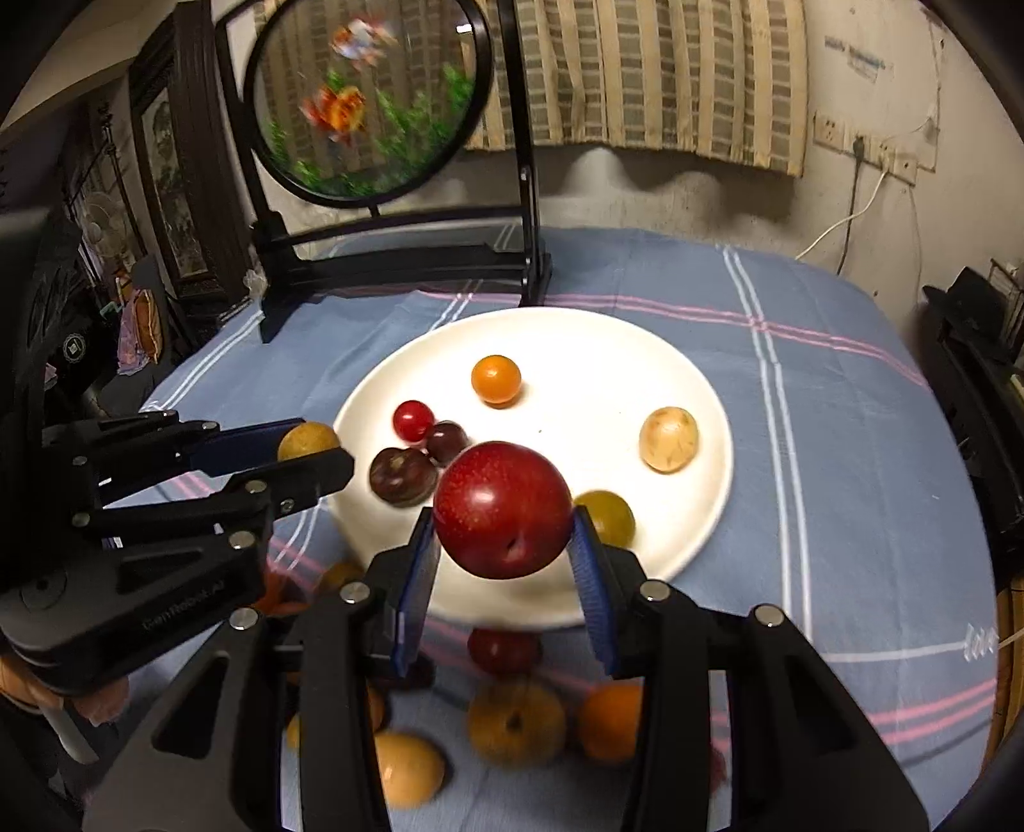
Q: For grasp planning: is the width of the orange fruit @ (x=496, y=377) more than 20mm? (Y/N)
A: Y
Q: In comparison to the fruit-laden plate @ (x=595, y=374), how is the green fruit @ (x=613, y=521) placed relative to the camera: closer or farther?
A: closer
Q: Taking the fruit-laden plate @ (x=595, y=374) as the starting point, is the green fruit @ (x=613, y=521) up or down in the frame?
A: down
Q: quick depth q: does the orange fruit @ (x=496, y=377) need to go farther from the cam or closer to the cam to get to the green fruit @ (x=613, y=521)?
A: closer
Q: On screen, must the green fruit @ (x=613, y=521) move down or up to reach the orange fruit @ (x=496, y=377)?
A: up
